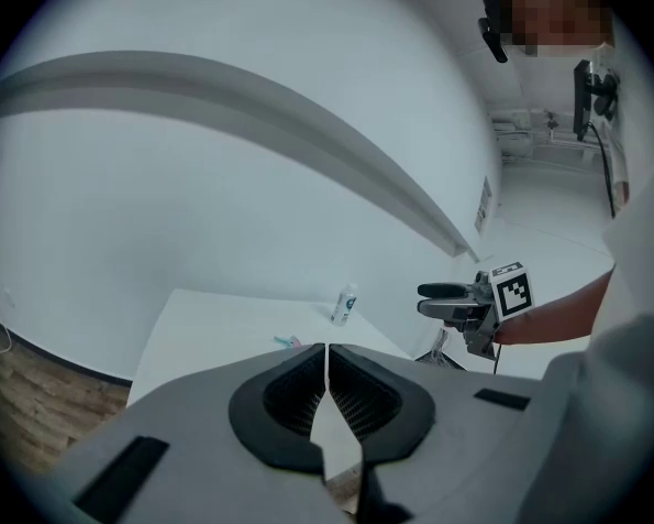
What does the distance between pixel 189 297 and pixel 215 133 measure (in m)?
0.57

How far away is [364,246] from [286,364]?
0.83m

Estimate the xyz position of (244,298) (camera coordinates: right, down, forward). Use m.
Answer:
(-0.321, 0.143, 0.600)

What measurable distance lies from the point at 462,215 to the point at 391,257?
2.441 feet

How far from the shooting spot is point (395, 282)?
3.604 feet

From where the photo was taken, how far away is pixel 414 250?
1109mm

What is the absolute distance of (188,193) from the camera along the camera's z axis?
0.45 m

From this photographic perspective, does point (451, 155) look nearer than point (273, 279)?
No

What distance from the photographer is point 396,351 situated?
0.58 meters

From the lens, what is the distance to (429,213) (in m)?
1.03

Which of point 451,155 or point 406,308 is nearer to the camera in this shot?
point 451,155

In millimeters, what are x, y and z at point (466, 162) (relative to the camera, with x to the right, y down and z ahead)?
(1068, -772, 939)

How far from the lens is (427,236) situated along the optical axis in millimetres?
1136

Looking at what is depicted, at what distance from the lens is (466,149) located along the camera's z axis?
90.5cm

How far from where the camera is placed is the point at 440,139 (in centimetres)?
72.9

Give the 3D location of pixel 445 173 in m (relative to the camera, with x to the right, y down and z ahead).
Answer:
(0.728, -0.550, 0.826)

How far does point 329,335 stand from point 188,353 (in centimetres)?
43.0

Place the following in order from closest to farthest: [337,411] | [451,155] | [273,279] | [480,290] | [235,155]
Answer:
[480,290] → [337,411] → [235,155] → [273,279] → [451,155]

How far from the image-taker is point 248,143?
493 mm

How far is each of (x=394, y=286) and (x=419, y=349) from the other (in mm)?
1341

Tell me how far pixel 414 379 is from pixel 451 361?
272.3 cm

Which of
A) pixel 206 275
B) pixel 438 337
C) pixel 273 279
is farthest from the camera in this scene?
pixel 438 337

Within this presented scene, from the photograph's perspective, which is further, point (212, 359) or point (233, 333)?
point (233, 333)
